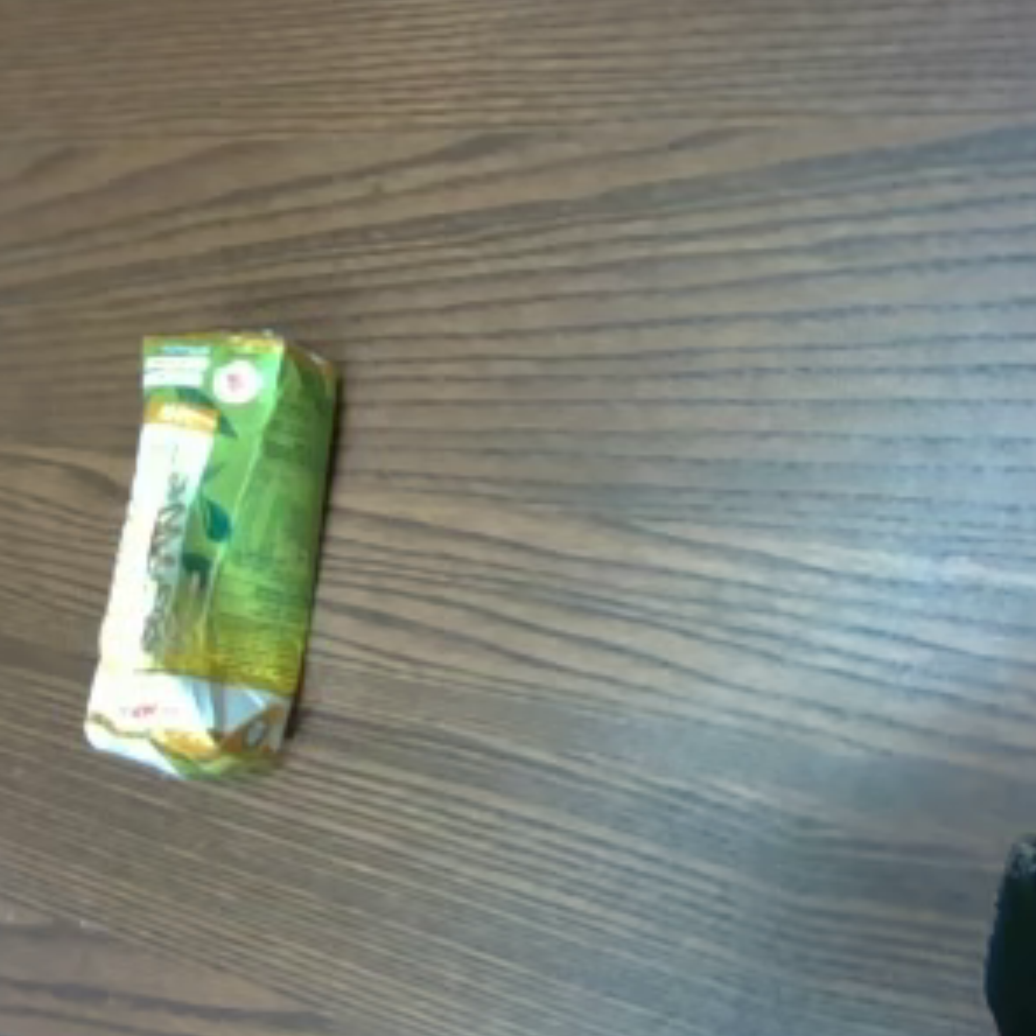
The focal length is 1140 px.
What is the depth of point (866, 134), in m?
0.32
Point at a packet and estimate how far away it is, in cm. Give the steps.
Position in the image: (208, 621)
Edge pixels: (181, 775), (250, 333)
Apparent size = sqrt((250 - 181)^2 + (775 - 333)^2) = 447 px
Real size ≈ 13.5 cm
Depth = focal length * real size / apparent size = 1140 * 13.5 / 447 = 34.4 cm
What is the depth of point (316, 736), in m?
0.36
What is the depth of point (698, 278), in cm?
33.5
